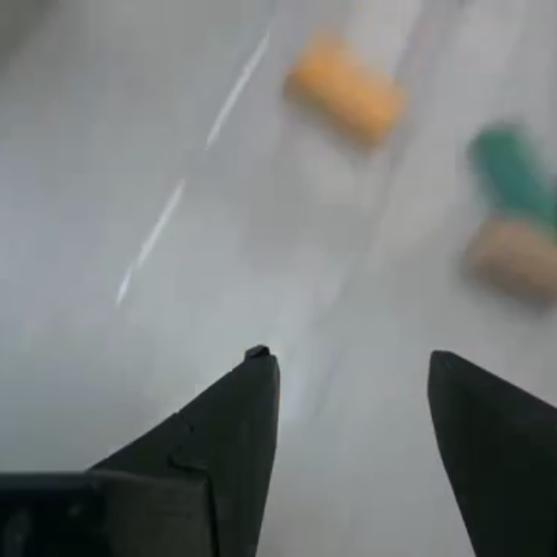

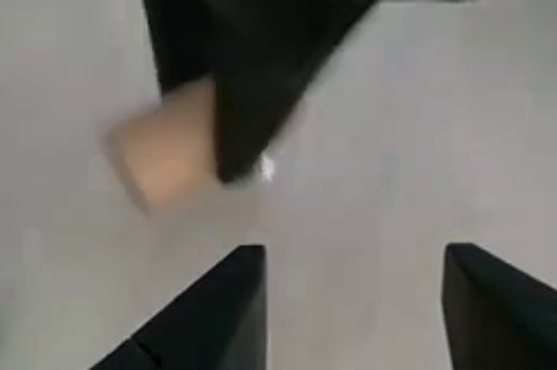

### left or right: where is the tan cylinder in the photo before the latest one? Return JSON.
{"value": "right"}

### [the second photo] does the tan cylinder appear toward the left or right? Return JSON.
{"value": "left"}

